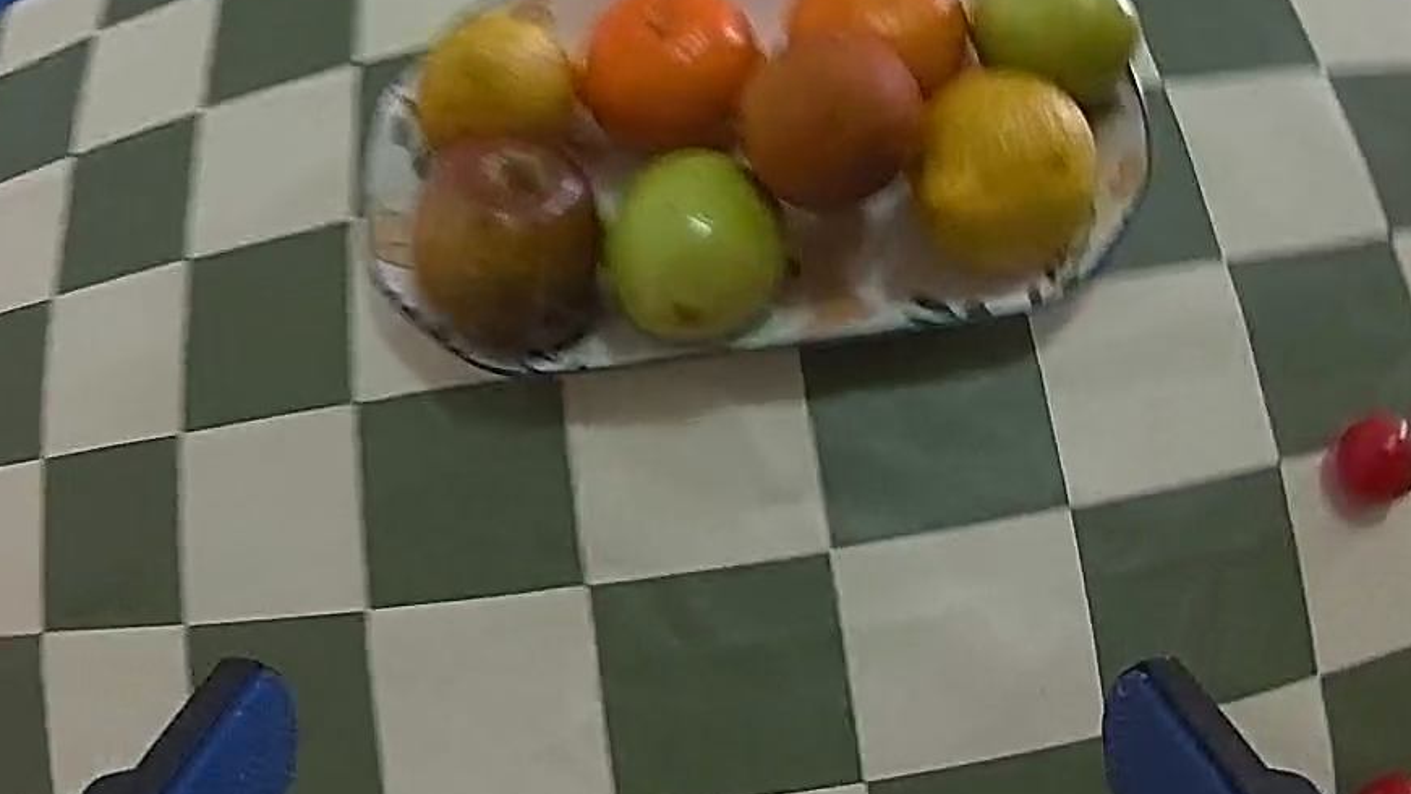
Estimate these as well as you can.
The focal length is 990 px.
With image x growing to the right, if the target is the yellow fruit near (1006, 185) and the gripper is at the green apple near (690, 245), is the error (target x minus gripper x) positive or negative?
positive
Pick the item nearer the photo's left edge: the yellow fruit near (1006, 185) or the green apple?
the green apple
